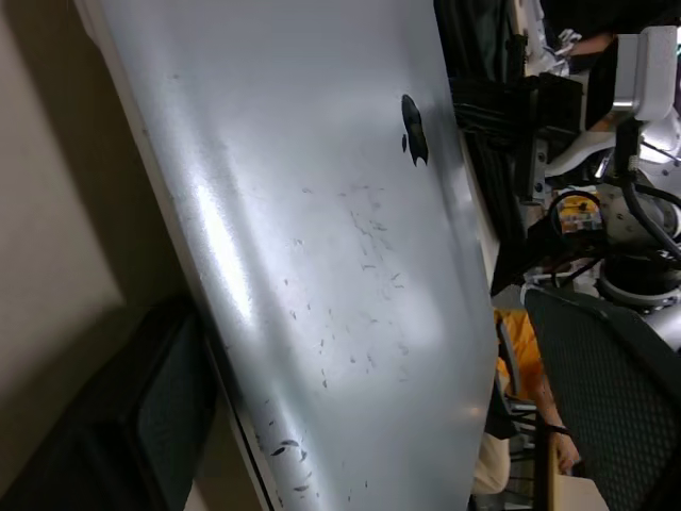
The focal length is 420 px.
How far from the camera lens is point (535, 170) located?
0.27m

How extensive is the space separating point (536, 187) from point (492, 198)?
130 mm

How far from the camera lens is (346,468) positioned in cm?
9.2

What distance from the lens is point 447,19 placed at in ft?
0.97

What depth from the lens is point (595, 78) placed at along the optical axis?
0.764ft

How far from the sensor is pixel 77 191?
3.03 inches

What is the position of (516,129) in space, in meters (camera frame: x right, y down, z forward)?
(0.120, -0.085, 0.282)

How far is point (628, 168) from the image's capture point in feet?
0.74

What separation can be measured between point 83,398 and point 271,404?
31mm

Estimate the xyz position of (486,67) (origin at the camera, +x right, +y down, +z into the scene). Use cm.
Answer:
(11.6, -14.7, 32.7)

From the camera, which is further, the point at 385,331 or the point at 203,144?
the point at 385,331

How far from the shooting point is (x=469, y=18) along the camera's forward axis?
0.993 ft

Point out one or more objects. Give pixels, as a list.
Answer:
- black mesh chair (607, 405)

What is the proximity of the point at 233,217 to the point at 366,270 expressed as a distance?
0.05 meters

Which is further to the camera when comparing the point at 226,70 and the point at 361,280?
the point at 361,280

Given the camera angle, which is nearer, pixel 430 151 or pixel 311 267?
pixel 311 267

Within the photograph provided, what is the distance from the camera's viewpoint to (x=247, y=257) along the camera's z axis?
0.08 m

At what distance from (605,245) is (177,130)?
16.40 inches
